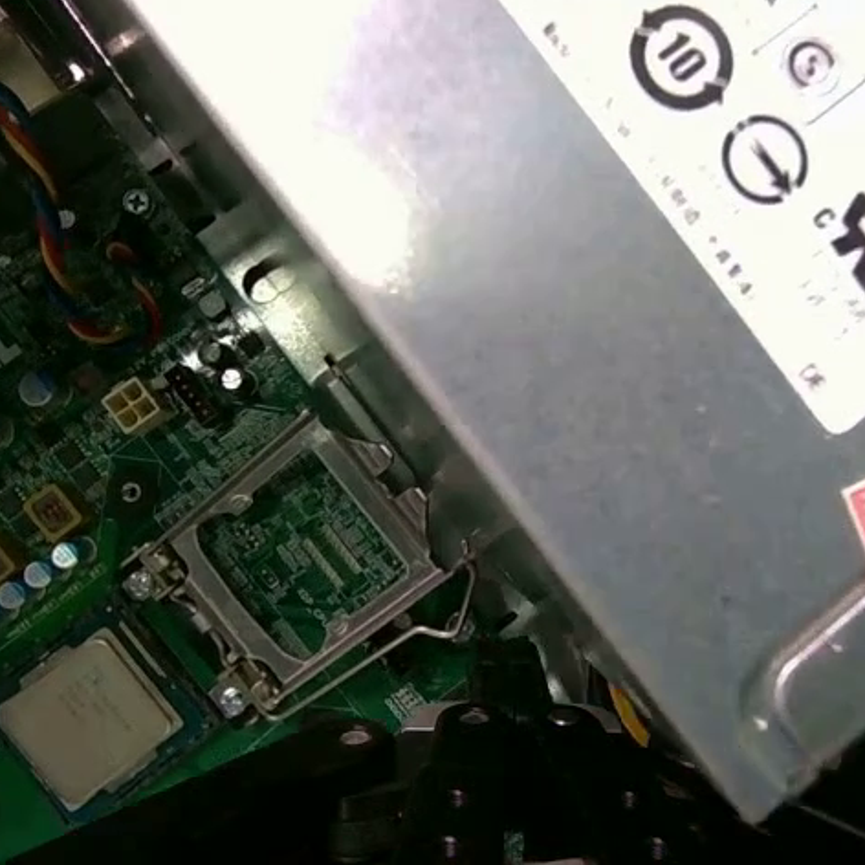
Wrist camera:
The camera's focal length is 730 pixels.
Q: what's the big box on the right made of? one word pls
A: Metal
Q: Estimate the true distance between the cpu at pixel <81, 721> and the grey power supply box at pixel <658, 316>.
A: About 7.0 in.
Q: Could you tell me whether the cpu at pixel <81, 721> would fit into a gap 0.6 in wide?
A: No.
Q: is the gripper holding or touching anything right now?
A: Nothing clearly visible
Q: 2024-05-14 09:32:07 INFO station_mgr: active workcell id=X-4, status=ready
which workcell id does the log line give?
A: The workcell id is X-4.
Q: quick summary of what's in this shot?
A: The inside of a computer, with a green motherboard, a CPU with its metal retention frame swung open, a large grey metal box with a white label, and a black gripper at the bottom.
